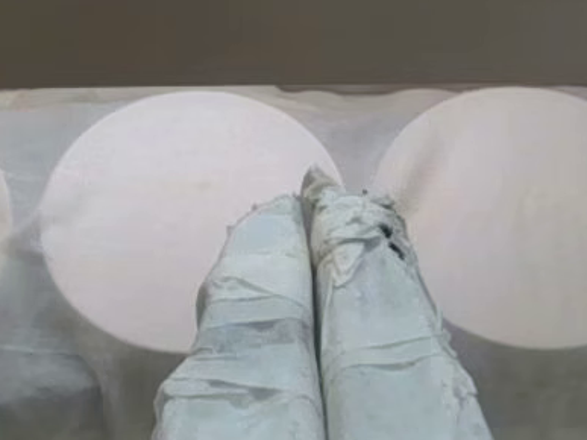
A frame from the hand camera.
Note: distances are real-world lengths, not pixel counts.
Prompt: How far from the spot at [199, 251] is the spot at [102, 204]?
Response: 9.1 centimetres.

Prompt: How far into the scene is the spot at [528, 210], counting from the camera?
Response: 76.9 centimetres.

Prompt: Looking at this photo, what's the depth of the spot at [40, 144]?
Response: 80.1 centimetres.

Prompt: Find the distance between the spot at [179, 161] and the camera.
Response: 79.0 centimetres.

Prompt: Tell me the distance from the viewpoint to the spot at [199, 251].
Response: 74.0 centimetres.

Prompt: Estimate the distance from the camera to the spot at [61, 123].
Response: 81.4 centimetres.

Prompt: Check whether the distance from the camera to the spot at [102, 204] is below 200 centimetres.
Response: Yes.

